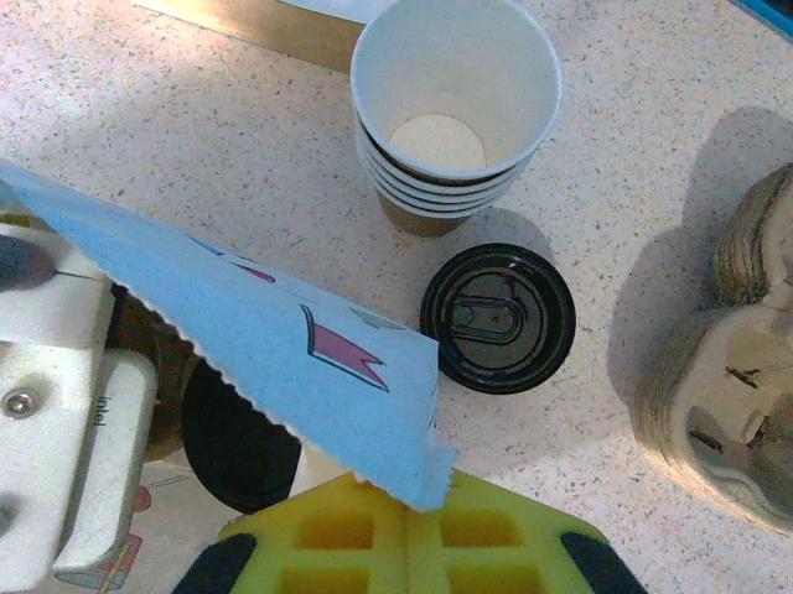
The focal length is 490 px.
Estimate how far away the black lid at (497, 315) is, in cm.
28.6
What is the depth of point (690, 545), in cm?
31.1
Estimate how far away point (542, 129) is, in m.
0.20
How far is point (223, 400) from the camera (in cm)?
20.8
